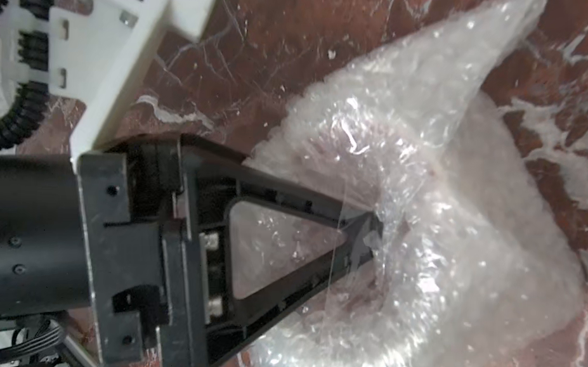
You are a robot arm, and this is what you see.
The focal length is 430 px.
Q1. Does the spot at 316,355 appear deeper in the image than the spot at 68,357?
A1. No

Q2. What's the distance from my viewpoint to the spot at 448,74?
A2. 12.5 centimeters

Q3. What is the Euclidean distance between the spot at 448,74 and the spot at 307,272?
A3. 8.0 centimeters

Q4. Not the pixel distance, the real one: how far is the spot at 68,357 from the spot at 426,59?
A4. 45.3 centimeters

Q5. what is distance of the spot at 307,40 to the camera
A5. 28.4 centimeters

